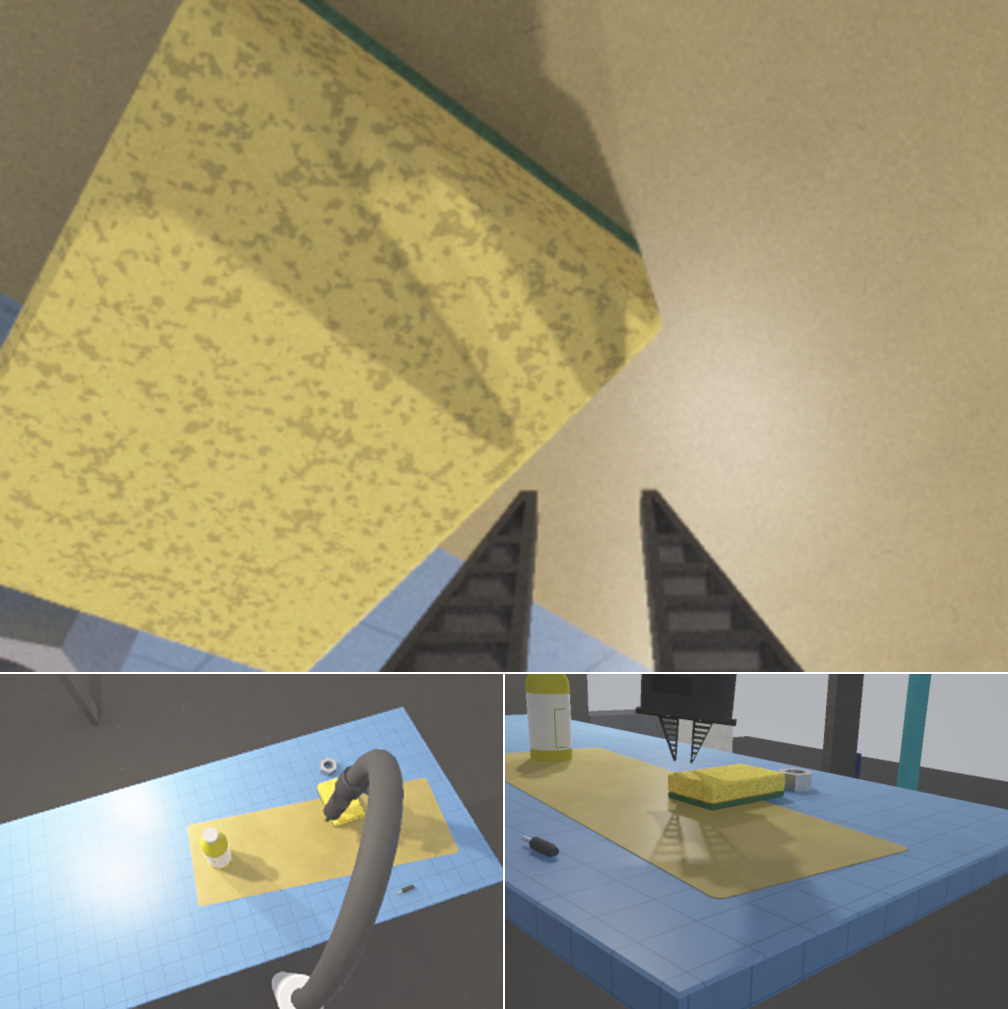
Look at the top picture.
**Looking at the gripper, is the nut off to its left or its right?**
left

